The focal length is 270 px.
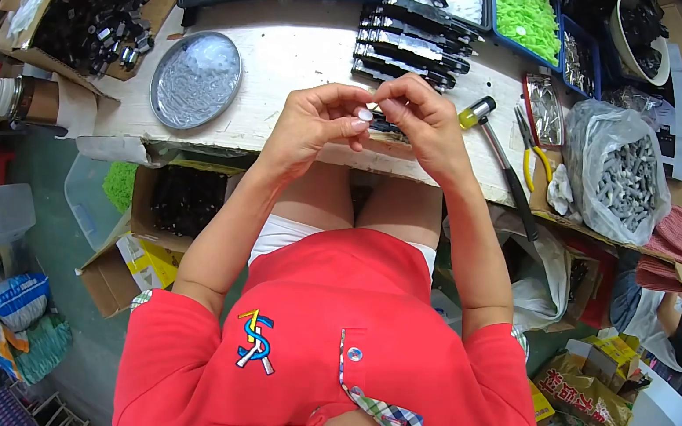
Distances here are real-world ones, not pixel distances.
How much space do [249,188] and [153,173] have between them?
0.637 meters

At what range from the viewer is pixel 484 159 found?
0.344 metres

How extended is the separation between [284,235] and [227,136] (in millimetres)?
197

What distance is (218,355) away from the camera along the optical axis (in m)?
0.165

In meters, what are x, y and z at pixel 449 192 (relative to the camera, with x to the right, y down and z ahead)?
(0.103, -0.020, 0.243)

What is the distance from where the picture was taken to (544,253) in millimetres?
469

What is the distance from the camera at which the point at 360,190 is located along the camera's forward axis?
560mm

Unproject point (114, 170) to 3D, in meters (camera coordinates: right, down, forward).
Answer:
(-0.964, -0.192, 0.852)

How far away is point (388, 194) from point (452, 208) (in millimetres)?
254

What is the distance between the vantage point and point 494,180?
1.147ft

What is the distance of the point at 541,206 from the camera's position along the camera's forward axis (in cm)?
35.3

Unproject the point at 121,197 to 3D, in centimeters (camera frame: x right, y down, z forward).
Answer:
(-96.3, -7.7, 90.1)

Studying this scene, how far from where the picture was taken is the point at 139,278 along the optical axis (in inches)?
24.69

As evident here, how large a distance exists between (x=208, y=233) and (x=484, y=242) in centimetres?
29.8

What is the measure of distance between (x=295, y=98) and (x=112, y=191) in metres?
1.165

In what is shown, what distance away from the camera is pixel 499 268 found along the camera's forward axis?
274 mm

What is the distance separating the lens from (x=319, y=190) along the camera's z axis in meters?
0.482

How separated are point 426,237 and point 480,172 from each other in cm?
16.6
